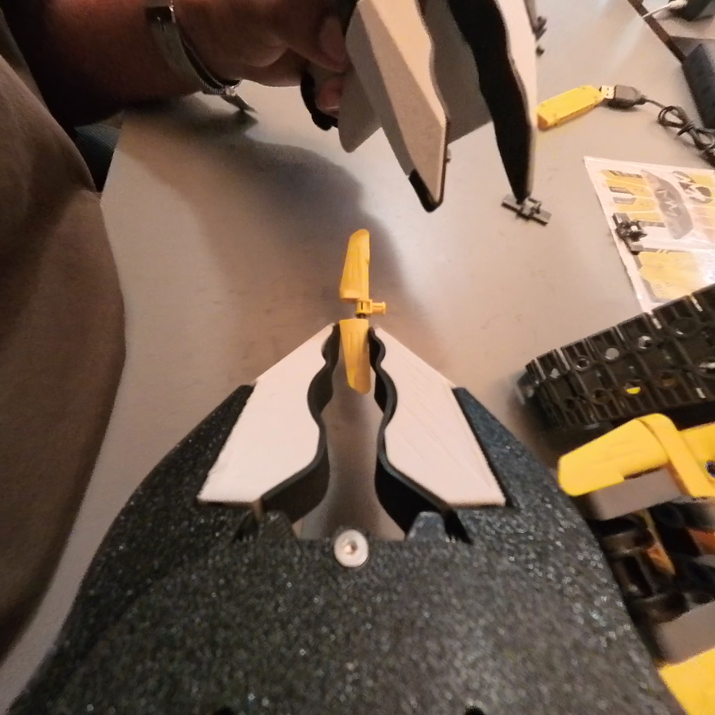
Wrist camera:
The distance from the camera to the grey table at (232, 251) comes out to 7.7 inches.
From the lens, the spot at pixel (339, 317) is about 7.3 inches away.
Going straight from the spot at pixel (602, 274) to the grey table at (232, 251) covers 10.3 inches.
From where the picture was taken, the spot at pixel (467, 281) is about 8.1 inches away.
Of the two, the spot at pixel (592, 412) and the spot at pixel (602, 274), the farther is the spot at pixel (602, 274).
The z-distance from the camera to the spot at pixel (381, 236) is 8.4 inches.
